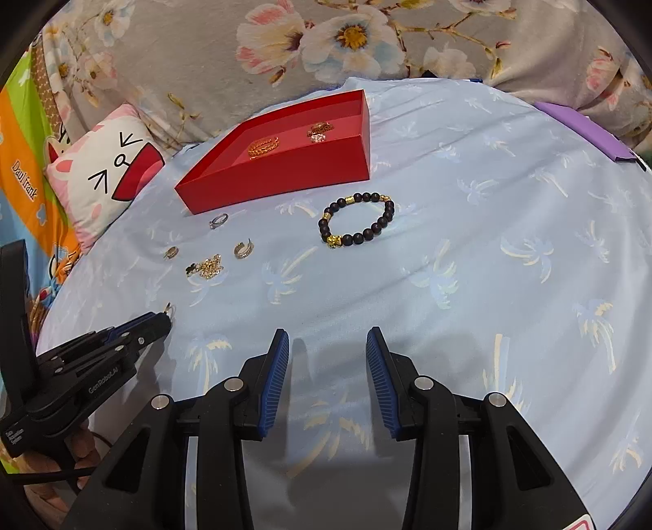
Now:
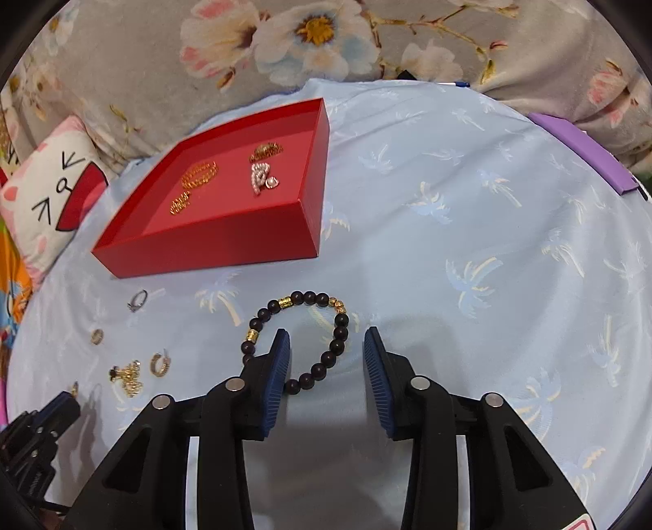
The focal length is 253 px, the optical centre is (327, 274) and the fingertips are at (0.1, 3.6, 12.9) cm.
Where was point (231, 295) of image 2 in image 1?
[306, 203]
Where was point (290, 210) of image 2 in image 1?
[352, 142]
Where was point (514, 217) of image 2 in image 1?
[509, 162]
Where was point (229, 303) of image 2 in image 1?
[305, 207]
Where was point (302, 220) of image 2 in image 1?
[361, 150]
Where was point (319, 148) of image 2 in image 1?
[365, 119]
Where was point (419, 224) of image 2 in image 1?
[438, 163]
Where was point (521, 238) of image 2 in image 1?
[513, 172]
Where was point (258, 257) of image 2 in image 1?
[322, 182]
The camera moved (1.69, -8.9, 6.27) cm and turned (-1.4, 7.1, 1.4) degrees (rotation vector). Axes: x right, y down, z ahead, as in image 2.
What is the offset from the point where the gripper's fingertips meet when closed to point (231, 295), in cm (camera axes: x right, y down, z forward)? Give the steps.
Same point in image 1: (306, 203)
Lens distortion: small
Corrected for the turn = (306, 203) rotated by (1.4, -7.1, -1.4) degrees = (272, 196)
Parallax in y = 196 - 295 = -99 px
Pixels from centre = 196 - 274 = -78 px
Depth = (focal length * move down - pixels from centre * move ahead) / parallax = (253 * (-8.9) - (-78) * 6.27) / (-99) = (-2251.7 - (-489.06)) / (-99) = -1762.64 / (-99) = 17.8 cm
Right of the camera ~ -7.1 cm
Down from the camera ~ 1.6 cm
From the fingertips = (right, down, depth) - fingertips = (-7.1, 1.6, 17.8) - (0.1, 3.6, 12.9) = (-7.2, -2.0, 4.9) cm
Between the fingers? no
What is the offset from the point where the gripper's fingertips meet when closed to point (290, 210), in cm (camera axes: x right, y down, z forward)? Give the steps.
Same point in image 1: (352, 142)
Lens distortion: too large to triangulate
Estimated depth ~ 14.2 cm
Right of the camera = (x - centre x) * depth / focal length = (290 - 327) * 14.2 / 253 = -2.1 cm
Down from the camera = (y - centre y) * depth / focal length = (210 - 274) * 14.2 / 253 = -3.6 cm
From the fingertips = (right, down, depth) - fingertips = (-2.1, -3.6, 14.2) - (0.1, 3.6, 12.9) = (-2.2, -7.2, 1.3) cm
Between the fingers? no
